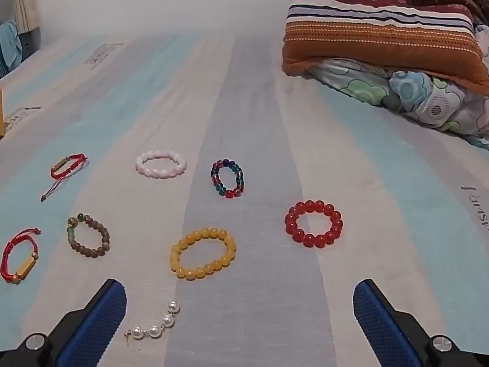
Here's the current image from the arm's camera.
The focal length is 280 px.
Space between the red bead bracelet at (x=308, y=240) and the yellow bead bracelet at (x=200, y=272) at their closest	2.6 inches
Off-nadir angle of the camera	53°
